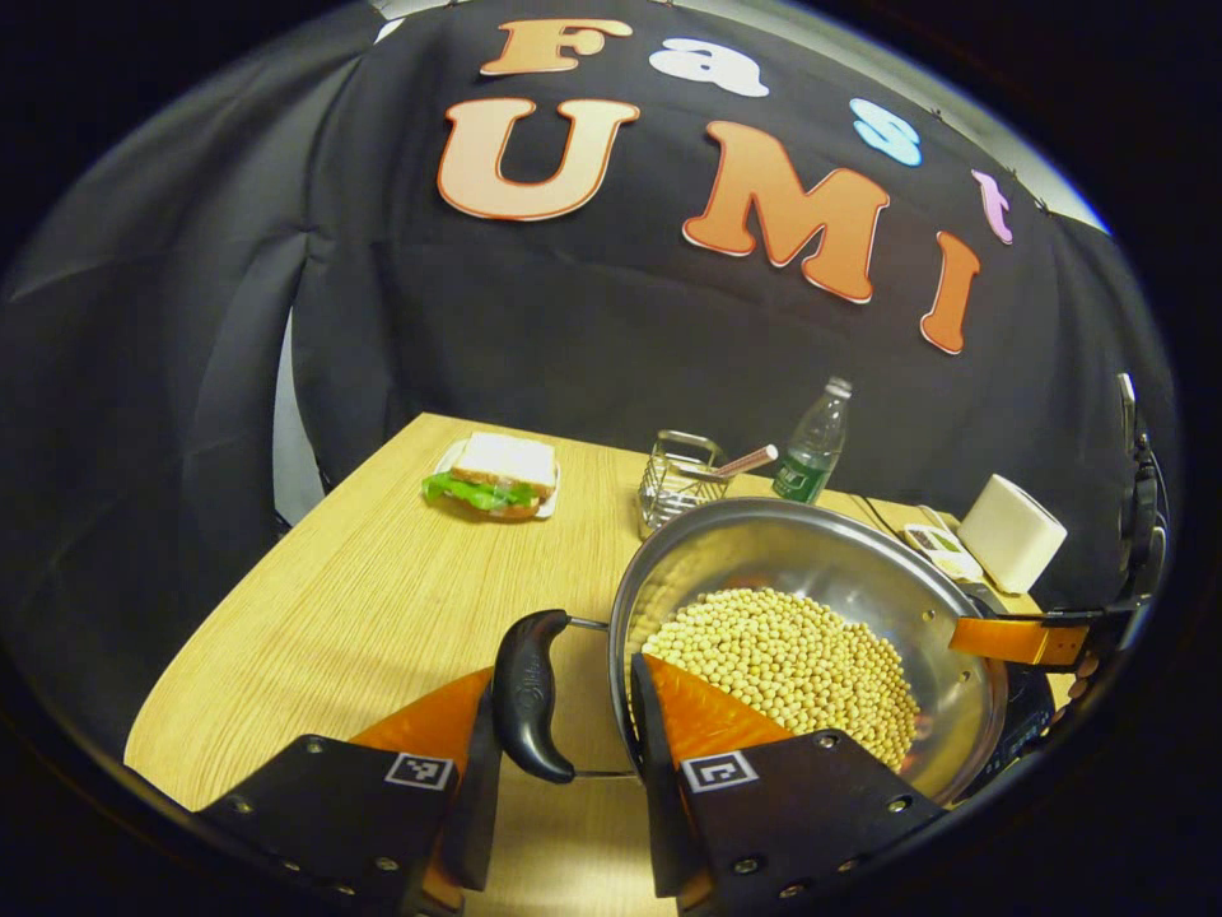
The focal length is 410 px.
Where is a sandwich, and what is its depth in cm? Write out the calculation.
Pixel: (499, 475)
Edges: (451, 462), (554, 488)
Span in the image = sqrt((554 - 451)**2 + (488 - 462)**2) = 106 px
Physical span ~ 10.6 cm
Depth = focal length * physical span / span in the image = 410 * 10.6 / 106 = 41.0 cm
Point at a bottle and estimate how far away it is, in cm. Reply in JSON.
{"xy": [822, 428], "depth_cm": 40.0}
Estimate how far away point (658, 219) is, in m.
0.515
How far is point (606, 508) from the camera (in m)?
0.460
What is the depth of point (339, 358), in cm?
63.9
